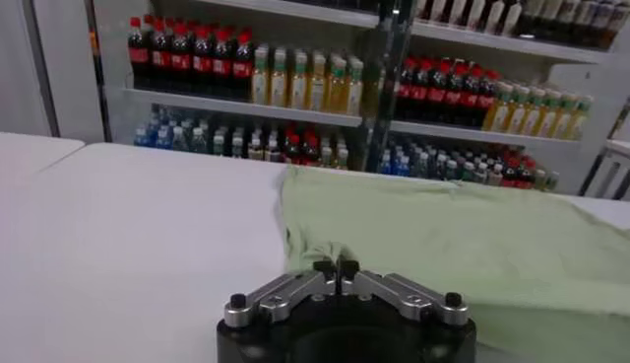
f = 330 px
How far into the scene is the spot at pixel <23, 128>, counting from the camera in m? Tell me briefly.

1.81 m, roughly.

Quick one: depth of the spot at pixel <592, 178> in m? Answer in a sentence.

I'd say 1.32 m.

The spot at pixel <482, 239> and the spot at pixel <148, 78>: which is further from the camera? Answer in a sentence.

I think the spot at pixel <148, 78>.

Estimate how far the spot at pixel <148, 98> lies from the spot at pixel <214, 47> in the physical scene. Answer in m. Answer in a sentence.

It's about 0.30 m.

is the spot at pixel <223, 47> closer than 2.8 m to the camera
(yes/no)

yes

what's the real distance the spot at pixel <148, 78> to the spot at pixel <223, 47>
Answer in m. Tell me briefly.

Roughly 0.30 m in a straight line.

